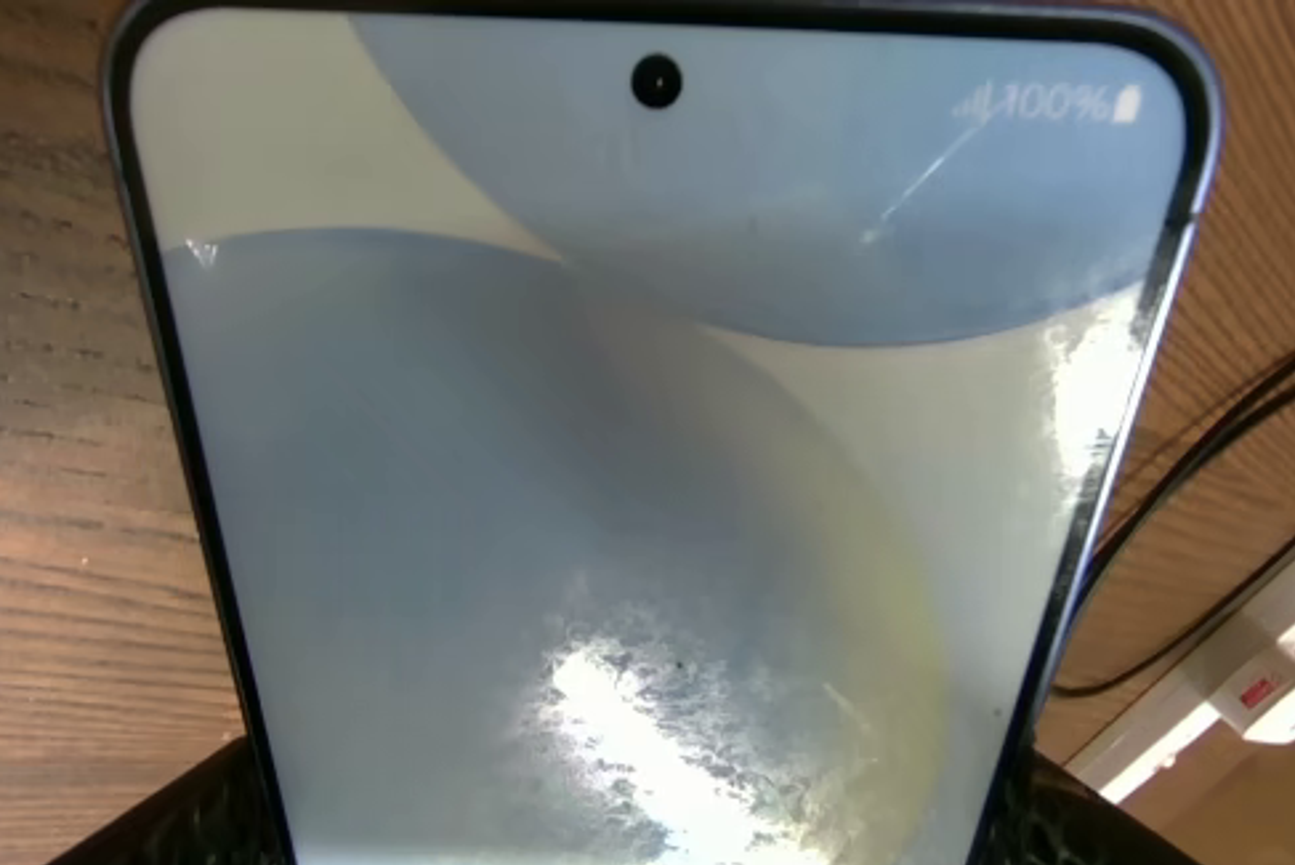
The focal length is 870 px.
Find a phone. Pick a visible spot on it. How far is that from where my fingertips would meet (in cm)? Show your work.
Where the fingertips would meet: pixel (640, 787), depth ≈ 9.5 cm
Phone: pixel (660, 291), depth ≈ 6.3 cm
Ahead = object depth − fingertip depth = 6.3 − 9.5 = -3.2 cm
Right of the fingertips ≈ 0.2 cm
Down from the fingertips ≈ -4.8 cm
Distance = √(ahead² + right² + down²) = √((-3.2)² + 0.2² + (-4.8)²) = 5.8 cm
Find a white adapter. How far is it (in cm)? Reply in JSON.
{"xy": [1240, 680], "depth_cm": 46.6}
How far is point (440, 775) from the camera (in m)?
0.08
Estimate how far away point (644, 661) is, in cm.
7.8
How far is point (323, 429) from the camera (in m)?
0.07
